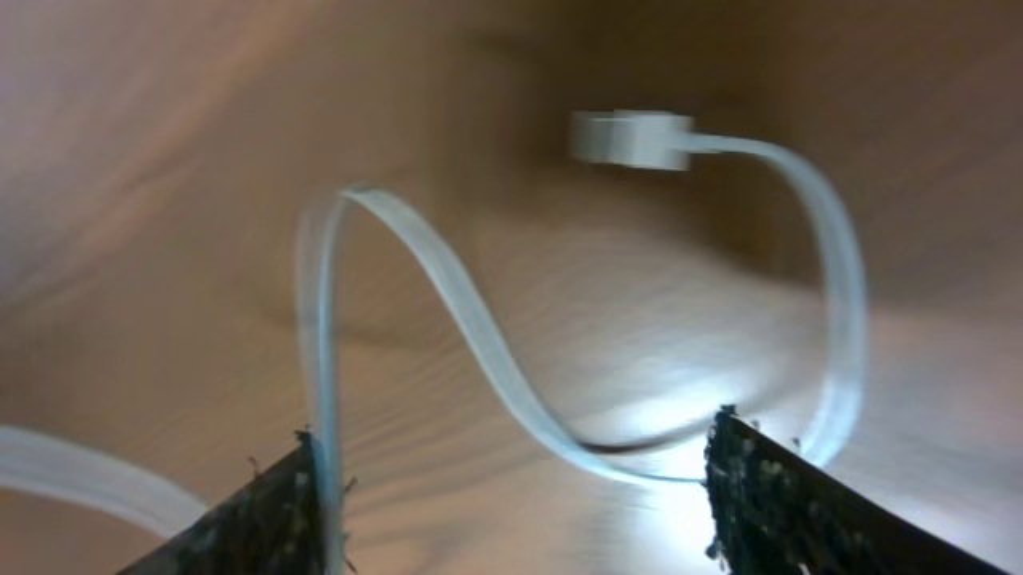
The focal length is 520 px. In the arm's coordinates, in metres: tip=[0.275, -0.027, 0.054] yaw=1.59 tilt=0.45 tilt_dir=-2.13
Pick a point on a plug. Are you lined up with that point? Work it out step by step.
Plug: pixel (627, 138)
Spot straight below the gripper: (590, 365)
Offset right in the picture: about 0.008 m
Offset up in the picture: about 0.065 m
Picture right, in the arm's axes = (cos(yaw), sin(yaw)) = (cos(1.59), sin(1.59)) = (-0.019, 1.000)
Picture up, in the arm's axes = (-sin(yaw), cos(yaw)) = (-1.000, -0.019)
Move = offset right * picture right + offset up * picture up = 0.008 * (-0.019, 1.000) + 0.065 * (-1.000, -0.019) = (-0.065, 0.007) m
Goal = tip + move = (0.275, -0.027) + (-0.065, 0.007) = (0.210, -0.020) m
Distance to move = sqrt((-0.065)^2 + 0.007^2) = 0.065 m
Lined up (within 0.02 m)? 0.065 >= 0.02, so no
